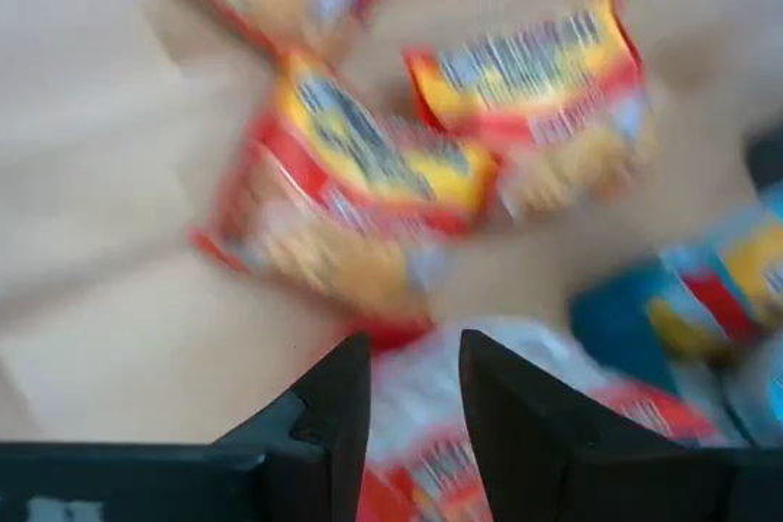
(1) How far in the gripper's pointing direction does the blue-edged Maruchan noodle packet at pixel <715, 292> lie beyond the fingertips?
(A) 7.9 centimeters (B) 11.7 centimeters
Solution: B
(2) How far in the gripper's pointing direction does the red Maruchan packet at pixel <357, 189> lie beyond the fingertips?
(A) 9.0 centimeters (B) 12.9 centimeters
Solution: B
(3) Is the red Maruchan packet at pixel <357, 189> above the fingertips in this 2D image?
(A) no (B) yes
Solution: B
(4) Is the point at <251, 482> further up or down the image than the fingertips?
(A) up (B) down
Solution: B
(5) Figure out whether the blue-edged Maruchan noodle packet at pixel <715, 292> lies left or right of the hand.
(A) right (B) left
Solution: A
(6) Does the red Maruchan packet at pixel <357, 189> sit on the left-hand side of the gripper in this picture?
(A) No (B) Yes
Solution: B
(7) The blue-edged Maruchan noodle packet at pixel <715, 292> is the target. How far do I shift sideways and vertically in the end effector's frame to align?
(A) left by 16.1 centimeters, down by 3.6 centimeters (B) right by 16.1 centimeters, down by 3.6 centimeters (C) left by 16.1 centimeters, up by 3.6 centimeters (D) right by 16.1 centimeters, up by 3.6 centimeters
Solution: B
